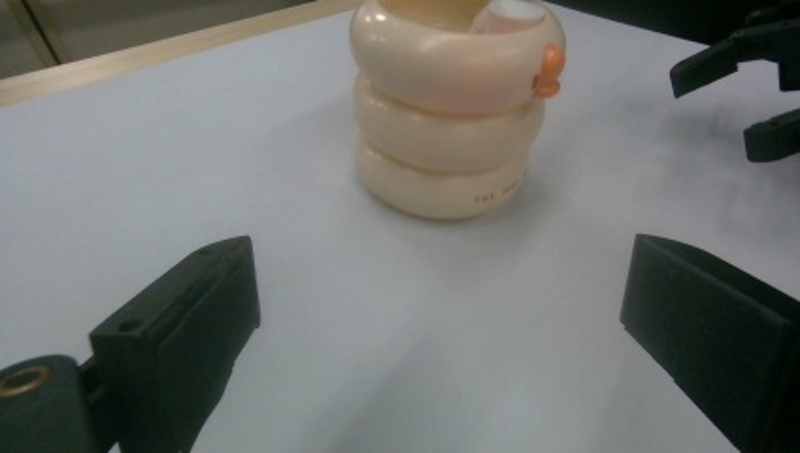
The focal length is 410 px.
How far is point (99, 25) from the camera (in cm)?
118.7
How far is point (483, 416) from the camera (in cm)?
15.6
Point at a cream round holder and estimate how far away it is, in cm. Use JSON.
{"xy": [448, 144], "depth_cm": 18.7}
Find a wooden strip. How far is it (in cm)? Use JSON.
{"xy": [68, 76], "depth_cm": 36.2}
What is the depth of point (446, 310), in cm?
18.9
